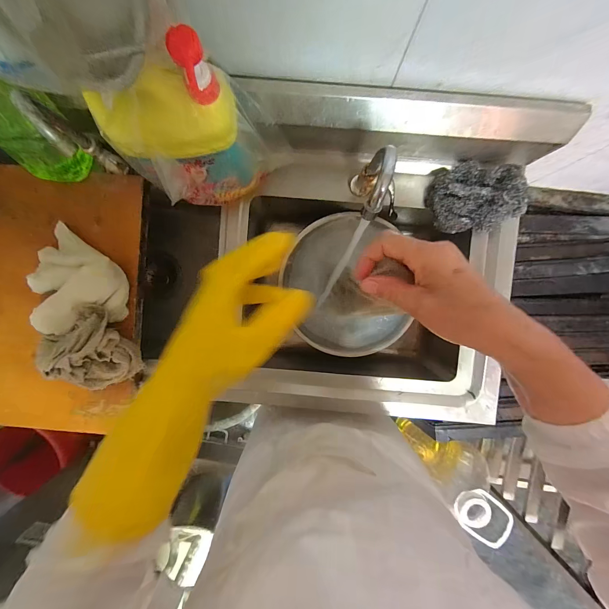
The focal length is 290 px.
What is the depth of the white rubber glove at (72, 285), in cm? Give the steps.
Edges: (60, 221), (60, 335)
True span ~ 18.4 cm
Span in the image = 335 - 221 = 114 px
Depth = focal length * true span / span in the image = 290 * 18.4 / 114 = 46.8 cm
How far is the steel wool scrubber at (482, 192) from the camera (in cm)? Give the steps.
Edges: (423, 198), (528, 198)
True span ~ 17.7 cm
Span in the image = 528 - 423 = 105 px
Depth = focal length * true span / span in the image = 290 * 17.7 / 105 = 48.9 cm
